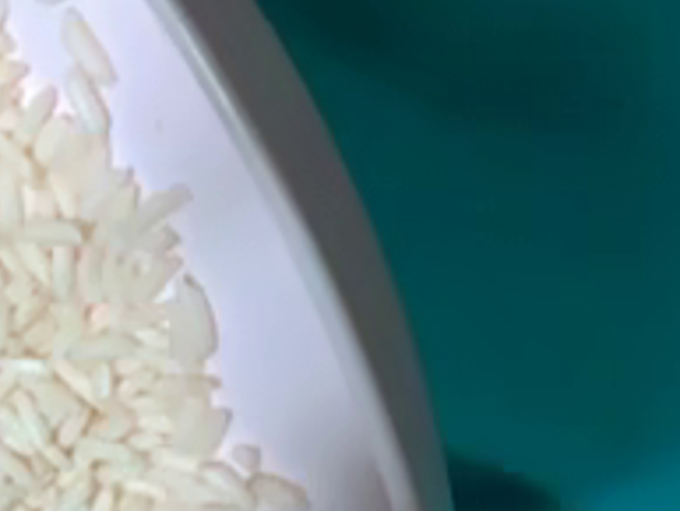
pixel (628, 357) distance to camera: 24.4 cm.
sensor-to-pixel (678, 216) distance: 23.2 cm.
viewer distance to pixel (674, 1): 22.2 cm.
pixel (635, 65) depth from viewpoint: 22.9 cm.
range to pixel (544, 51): 23.8 cm.
